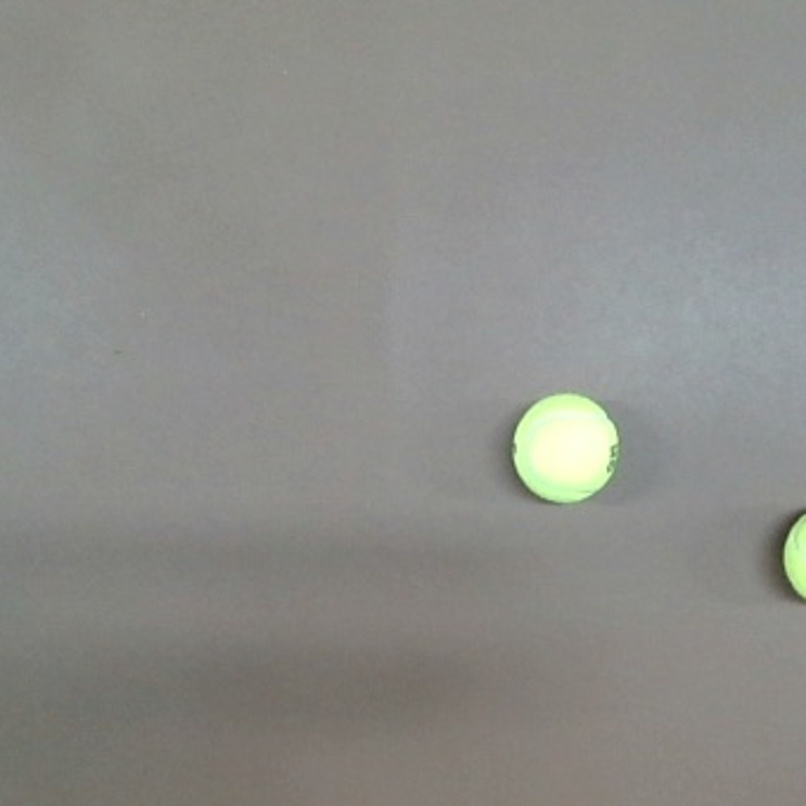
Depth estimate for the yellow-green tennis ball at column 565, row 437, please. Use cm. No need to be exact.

About 57 centimetres

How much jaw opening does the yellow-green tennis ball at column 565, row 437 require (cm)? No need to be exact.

About 7 centimetres

